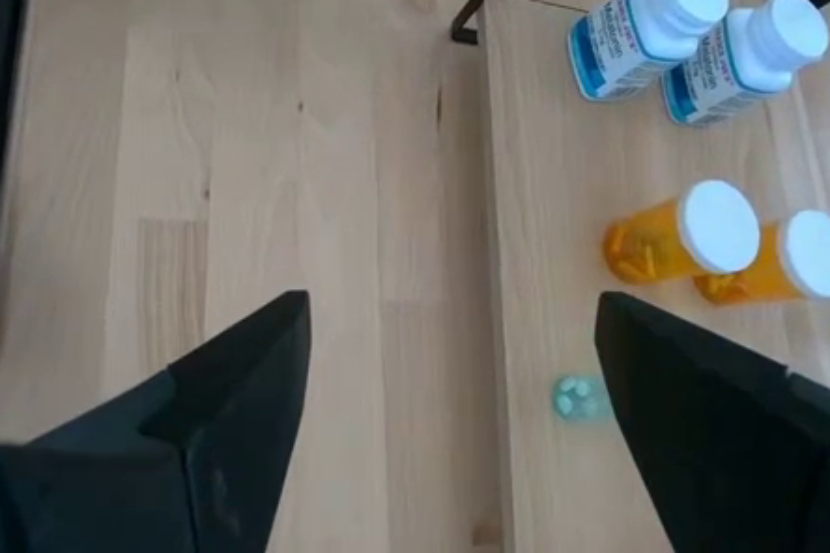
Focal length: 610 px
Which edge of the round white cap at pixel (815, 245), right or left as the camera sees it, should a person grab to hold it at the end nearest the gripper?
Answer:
left
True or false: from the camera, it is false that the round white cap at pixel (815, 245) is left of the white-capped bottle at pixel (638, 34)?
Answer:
true
